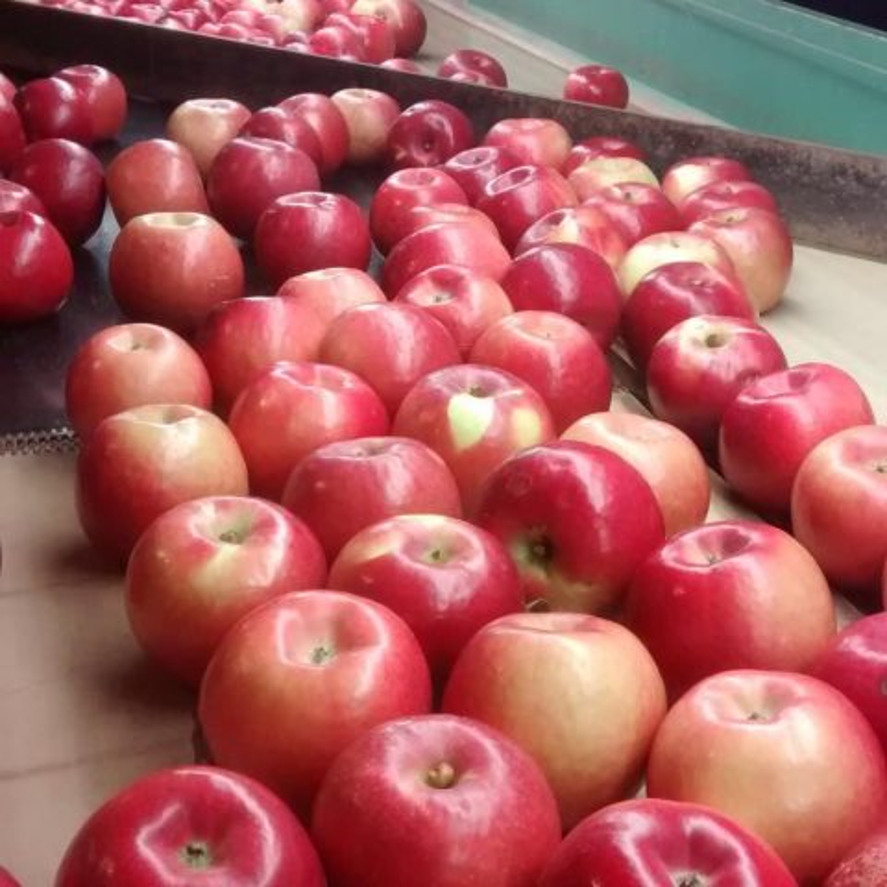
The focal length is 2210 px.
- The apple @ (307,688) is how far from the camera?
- It's about 70.5 cm away.
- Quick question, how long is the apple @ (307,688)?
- It measures roughly 7.5 cm.
